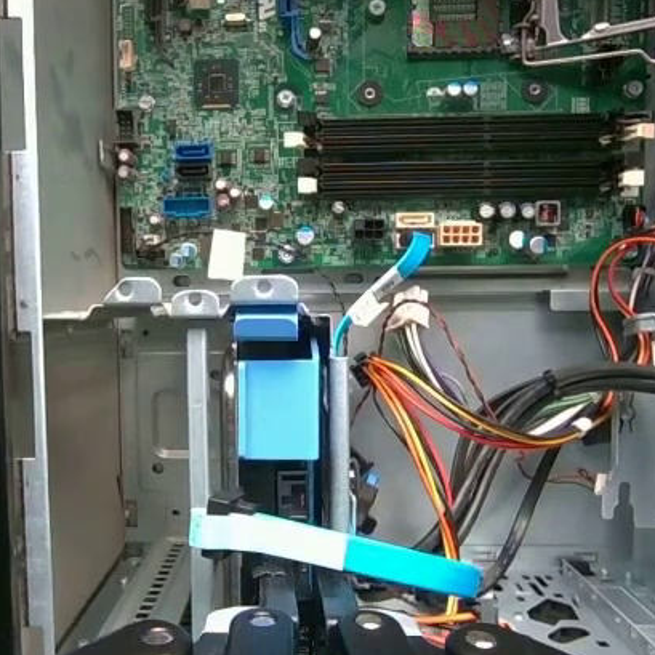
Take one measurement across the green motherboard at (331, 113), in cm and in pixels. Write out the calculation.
Actual span ≈ 23.8 cm
Endpoints: (117, 113), (638, 113)
Span in the image = 638 - 117 = 521 px
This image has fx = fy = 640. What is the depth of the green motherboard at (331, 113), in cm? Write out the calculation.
Depth = focal length * actual span / span in the image = 640 * 23.8 / 521 = 29.2 cm
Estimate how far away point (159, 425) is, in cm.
33.1
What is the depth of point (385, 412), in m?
0.319
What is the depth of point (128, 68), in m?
0.303
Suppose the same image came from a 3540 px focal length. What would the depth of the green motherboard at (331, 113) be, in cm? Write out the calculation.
Depth = focal length * actual span / span in the image = 3540 * 23.8 / 521 = 161.7 cm
